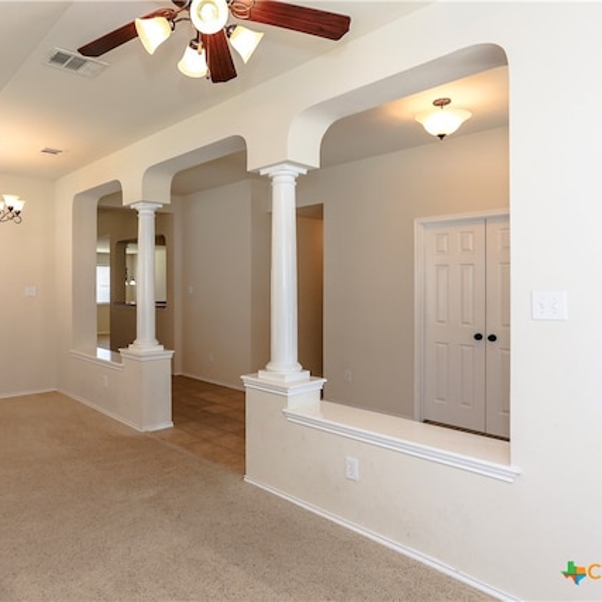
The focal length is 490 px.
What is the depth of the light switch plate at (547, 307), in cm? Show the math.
Edge pixels: (531, 305), (567, 305)
Actual span ≈ 14.3 cm
Span in the image = 567 - 531 = 36 px
Depth = focal length × actual span / span in the image = 490 × 14.3 / 36 = 194.6 cm
